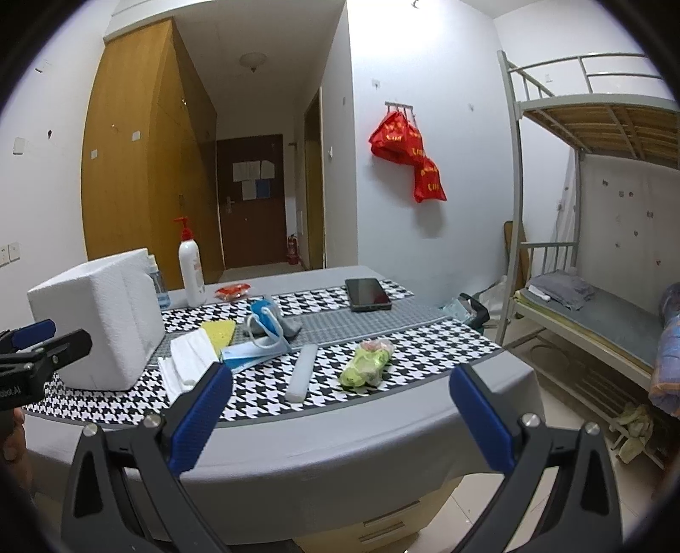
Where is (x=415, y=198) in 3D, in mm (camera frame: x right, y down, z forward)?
(474, -568, 1516)

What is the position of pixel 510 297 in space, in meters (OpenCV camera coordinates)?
(0.926, 0.045, 1.199)

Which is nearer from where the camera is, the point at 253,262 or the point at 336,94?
the point at 336,94

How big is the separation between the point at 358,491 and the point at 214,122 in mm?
4244

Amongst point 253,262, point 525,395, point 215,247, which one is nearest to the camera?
point 525,395

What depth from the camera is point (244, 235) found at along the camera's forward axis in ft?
12.387

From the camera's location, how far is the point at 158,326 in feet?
1.208

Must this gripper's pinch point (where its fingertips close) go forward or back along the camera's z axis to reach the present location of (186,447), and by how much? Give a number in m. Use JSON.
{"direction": "back", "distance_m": 0.067}

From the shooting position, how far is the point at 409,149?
1.323 m

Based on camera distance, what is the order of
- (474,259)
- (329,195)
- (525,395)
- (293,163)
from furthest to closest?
(293,163), (329,195), (474,259), (525,395)

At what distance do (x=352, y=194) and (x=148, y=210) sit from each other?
1275 mm

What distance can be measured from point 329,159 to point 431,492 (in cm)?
210.0

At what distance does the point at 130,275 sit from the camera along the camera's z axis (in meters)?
0.288

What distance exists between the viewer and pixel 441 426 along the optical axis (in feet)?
0.716

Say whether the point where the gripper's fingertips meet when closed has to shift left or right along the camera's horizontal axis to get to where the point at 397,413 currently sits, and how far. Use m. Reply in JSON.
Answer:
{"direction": "right", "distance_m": 0.056}

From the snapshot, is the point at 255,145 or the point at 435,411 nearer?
the point at 435,411

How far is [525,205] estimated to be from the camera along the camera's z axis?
182.0cm

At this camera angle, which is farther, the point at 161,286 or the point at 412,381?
the point at 161,286

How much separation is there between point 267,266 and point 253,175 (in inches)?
56.45

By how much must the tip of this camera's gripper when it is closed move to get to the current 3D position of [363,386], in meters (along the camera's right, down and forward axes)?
(0.026, 0.074, 0.155)

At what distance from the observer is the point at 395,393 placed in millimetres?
268

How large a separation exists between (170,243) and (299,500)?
1920 millimetres

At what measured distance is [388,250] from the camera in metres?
1.619

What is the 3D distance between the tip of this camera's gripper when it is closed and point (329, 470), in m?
0.134

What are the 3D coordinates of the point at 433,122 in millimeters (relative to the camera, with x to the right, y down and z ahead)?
(633, -1134, 1425)

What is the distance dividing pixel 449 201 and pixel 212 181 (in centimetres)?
305.5

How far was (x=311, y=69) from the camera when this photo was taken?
81.18 inches
